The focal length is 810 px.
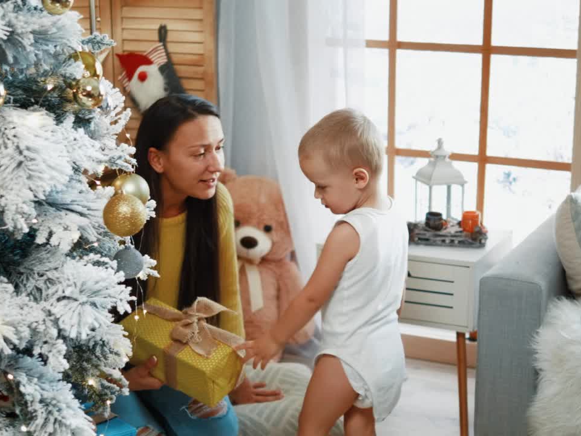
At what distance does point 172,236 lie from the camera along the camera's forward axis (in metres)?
2.08

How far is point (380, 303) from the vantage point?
5.93ft

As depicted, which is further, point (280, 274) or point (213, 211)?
point (280, 274)

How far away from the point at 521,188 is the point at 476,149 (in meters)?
0.21

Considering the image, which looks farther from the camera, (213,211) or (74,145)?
(213,211)

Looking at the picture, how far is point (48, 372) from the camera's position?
3.84ft

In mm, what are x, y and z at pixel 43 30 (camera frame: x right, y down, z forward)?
(-345, -262, 1131)

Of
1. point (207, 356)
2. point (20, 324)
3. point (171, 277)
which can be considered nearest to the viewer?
point (20, 324)

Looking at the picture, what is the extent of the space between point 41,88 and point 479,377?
4.48 feet

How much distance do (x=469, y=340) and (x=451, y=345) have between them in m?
0.07

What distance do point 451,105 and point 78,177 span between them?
2.01 meters

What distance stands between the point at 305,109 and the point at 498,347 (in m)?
1.26

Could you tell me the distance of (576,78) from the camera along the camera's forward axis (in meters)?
2.72

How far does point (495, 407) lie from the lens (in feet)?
6.73

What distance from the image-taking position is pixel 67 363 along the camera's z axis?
3.76 feet

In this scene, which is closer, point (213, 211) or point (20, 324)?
point (20, 324)

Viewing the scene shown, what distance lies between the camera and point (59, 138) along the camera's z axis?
3.71ft

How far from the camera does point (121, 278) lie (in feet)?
4.03

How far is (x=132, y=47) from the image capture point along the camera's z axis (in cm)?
315

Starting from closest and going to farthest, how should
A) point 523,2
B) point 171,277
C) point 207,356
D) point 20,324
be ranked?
1. point 20,324
2. point 207,356
3. point 171,277
4. point 523,2

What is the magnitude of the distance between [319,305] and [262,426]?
522 millimetres

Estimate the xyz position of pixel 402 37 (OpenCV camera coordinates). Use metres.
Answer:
(0.41, -0.67, 2.98)

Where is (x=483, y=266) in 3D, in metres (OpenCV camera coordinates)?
(0.58, 0.14, 2.43)
